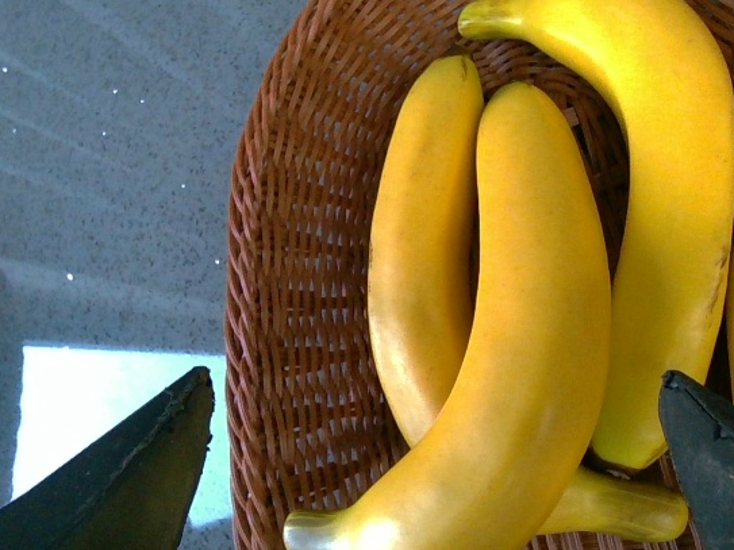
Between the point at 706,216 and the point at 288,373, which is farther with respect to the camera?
the point at 288,373

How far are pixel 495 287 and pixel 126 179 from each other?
292 mm

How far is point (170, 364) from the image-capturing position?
312mm

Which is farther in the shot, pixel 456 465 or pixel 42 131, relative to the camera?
pixel 42 131

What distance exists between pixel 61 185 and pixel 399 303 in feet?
1.040

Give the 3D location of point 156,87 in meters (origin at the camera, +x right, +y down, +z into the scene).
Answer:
(-0.143, -0.128, 0.368)

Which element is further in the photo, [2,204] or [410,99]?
[2,204]

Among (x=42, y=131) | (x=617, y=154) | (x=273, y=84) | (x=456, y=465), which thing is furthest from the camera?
(x=42, y=131)

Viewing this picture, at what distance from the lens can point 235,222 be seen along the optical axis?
0.224 metres

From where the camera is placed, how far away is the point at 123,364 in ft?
1.083

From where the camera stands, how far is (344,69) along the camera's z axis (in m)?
0.236

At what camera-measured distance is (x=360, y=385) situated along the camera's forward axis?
0.760 feet

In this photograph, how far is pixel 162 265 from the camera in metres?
0.331

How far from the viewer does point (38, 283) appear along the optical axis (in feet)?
1.258

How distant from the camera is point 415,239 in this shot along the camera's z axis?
7.54 inches

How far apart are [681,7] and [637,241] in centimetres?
7.9

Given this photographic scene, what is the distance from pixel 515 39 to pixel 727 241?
0.407 ft

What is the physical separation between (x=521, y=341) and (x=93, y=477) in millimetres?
110

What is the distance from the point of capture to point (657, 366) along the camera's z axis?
0.499ft

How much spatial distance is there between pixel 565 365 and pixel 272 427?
114 mm

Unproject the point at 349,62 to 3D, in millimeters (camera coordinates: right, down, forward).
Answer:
(-8, -94, 237)

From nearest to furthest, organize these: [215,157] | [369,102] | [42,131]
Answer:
[369,102]
[215,157]
[42,131]

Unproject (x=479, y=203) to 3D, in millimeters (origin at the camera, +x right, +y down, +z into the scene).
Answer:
(38, -25, 182)
